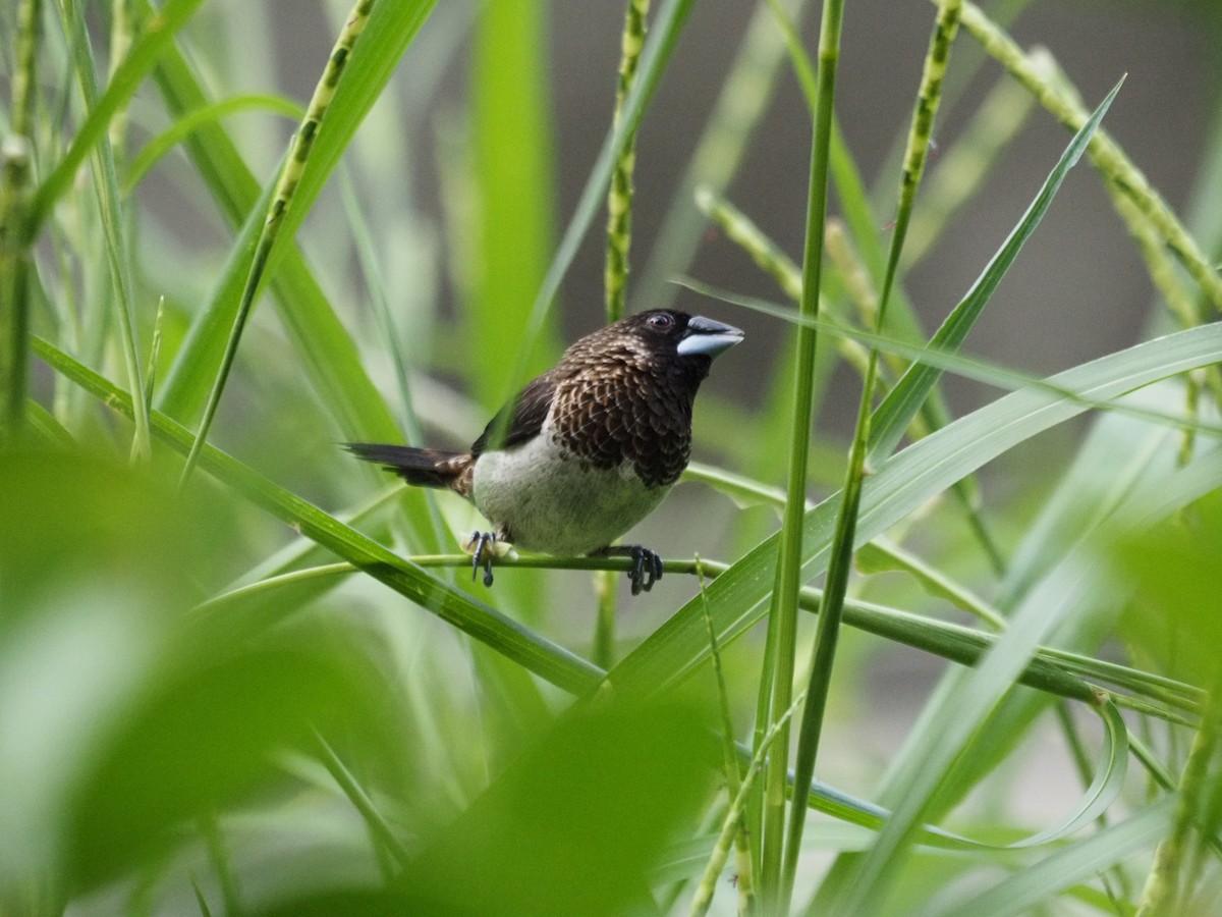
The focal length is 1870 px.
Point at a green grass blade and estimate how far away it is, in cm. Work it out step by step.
Location: (356, 544)
Endpoints: (35, 343), (592, 686)
Apparent size = √((592 - 35)² + (686 - 343)²) = 654 px
Physical size ≈ 14.7 cm
Depth = focal length × physical size / apparent size = 1870 × 14.7 / 654 = 42.0 cm
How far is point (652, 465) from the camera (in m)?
0.576
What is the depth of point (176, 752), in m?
0.250
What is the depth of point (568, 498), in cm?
58.0
